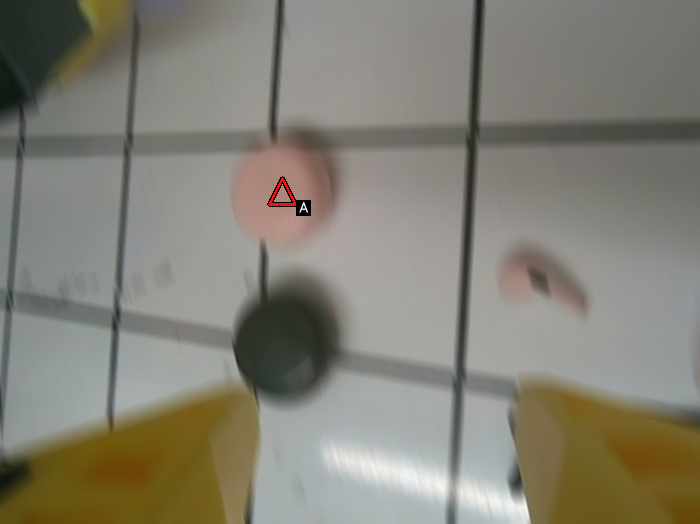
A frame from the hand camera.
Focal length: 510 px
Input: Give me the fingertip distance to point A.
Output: 0.15 m
